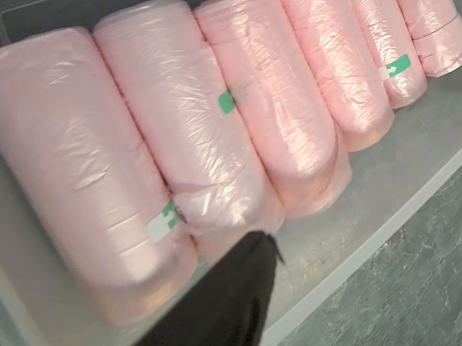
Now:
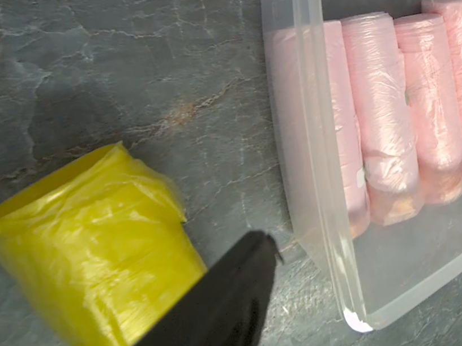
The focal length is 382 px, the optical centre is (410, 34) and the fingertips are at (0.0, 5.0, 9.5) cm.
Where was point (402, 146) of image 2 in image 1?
[223, 168]
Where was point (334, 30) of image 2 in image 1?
[60, 44]
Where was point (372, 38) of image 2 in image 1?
[143, 38]
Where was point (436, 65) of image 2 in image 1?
[264, 52]
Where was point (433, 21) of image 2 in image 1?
out of view
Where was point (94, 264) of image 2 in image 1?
out of view
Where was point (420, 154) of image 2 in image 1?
[269, 165]
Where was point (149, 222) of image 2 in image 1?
out of view
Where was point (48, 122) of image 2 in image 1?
out of view
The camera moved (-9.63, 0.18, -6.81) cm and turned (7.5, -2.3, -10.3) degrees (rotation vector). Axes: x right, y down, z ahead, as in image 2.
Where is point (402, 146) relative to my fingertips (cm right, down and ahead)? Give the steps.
In image 1: (223, 168)
Lens distortion: small
Corrected for the turn = (223, 168) rotated by (-7.5, 2.3, 10.3) degrees = (207, 187)
Disparity in x = 207 - 402 = -195 px
Pixels from centre = 207 - 410 = -203 px
Depth = (focal length · move right - pixels from centre · move ahead) / disparity = (382 · (-9.63) - (-203) · (-6.81)) / (-195) = (-3678.66 - 1382.43) / (-195) = -5061.09 / (-195) = 26.0 cm
Right of the camera ≈ -0.6 cm
Down from the camera ≈ 7.1 cm
From the fingertips = (right, down, depth) - fingertips = (-0.6, 7.1, 26.0) - (0.0, 5.0, 9.5) = (-0.6, 2.1, 16.5) cm
Between the fingers? no
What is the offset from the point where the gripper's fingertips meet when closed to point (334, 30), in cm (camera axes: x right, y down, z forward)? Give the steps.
In image 1: (60, 44)
Lens distortion: small
Corrected for the turn = (60, 44) rotated by (-7.5, 2.3, 10.3) degrees = (86, 33)
Disparity in x = 86 - 334 = -248 px
Pixels from centre = 86 - 410 = -324 px
Depth = (focal length · move right - pixels from centre · move ahead) / disparity = (382 · (-9.63) - (-324) · (-6.81)) / (-248) = (-3678.66 - 2206.44) / (-248) = -5885.1 / (-248) = 23.7 cm
Right of the camera = (x - centre x) · depth / focal length = (334 - 410) · 23.7 / 382 = -4.7 cm
Down from the camera = (y - centre y) · depth / focal length = (30 - 34) · 23.7 / 382 = -0.2 cm
From the fingertips = (right, down, depth) - fingertips = (-4.7, -0.2, 23.7) - (0.0, 5.0, 9.5) = (-4.7, -5.2, 14.2) cm
Between the fingers? no
